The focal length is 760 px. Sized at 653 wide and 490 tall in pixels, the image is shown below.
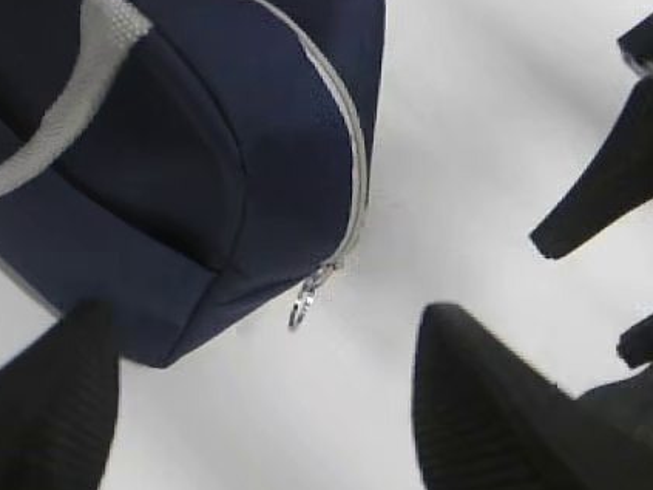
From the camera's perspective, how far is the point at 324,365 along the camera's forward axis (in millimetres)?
410

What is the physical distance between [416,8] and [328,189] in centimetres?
31.7

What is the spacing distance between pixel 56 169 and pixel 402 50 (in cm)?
29.5

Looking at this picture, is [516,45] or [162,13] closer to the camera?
[162,13]

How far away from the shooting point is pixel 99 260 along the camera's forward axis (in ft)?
1.006

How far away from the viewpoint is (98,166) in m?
0.255

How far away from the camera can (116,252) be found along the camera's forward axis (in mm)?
294

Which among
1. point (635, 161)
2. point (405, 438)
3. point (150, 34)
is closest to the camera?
point (150, 34)

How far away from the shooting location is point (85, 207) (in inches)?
11.01

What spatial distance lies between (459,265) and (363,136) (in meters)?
0.217

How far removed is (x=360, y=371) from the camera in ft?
1.358

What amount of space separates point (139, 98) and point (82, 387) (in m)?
0.134

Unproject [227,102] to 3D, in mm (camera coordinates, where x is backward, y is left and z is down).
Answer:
(-207, 27, -39)

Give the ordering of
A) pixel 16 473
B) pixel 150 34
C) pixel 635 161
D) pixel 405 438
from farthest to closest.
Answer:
pixel 405 438 > pixel 635 161 > pixel 150 34 > pixel 16 473

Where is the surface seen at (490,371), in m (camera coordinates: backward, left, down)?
(-0.098, -0.020, 0.015)

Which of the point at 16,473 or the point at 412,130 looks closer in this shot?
the point at 16,473

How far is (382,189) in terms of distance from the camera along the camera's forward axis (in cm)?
45.9

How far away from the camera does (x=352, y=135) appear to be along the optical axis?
242 millimetres

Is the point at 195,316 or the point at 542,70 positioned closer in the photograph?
the point at 195,316

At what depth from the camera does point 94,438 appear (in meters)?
0.105

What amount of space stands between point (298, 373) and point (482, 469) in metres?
0.311

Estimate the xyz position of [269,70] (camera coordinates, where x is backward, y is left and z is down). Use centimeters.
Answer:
(-21.5, 1.6, -5.0)

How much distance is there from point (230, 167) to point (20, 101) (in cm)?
9.3
